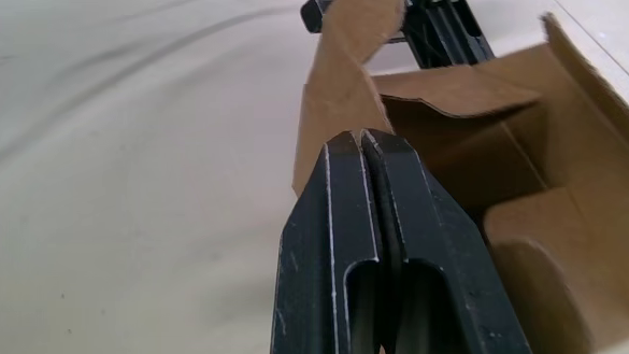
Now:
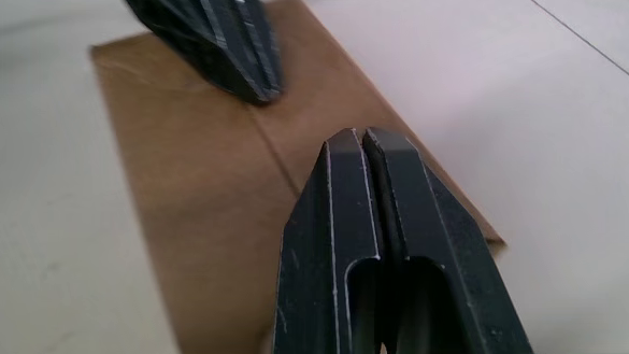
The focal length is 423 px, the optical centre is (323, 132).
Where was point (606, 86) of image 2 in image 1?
out of view
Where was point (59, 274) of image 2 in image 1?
[222, 266]
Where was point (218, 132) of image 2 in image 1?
hidden
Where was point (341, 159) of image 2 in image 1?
on the gripper
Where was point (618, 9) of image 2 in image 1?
out of view
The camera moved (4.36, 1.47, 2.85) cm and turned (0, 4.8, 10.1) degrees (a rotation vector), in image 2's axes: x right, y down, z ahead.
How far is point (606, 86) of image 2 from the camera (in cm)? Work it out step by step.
Match in image 1: out of view, so can't triangulate
Depth by eye ≈ 20.5 cm
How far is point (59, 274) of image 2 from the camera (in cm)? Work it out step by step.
Match in image 1: (222, 266)
Lens distortion: small
With the camera's turn undone = (222, 266) rotated by (0, -4.8, -10.1) degrees = (210, 288)
Shift in x = 210 − 59 = 151 px
Pixels from centre = 210 − 323 = -113 px
Depth = (focal length × move right − pixels from centre × move ahead) ÷ shift = (423 × 4.36 − (-113) × 2.85) ÷ 151 = (1844.28 − (-322.05)) ÷ 151 = 2166.33 ÷ 151 = 14.3 cm
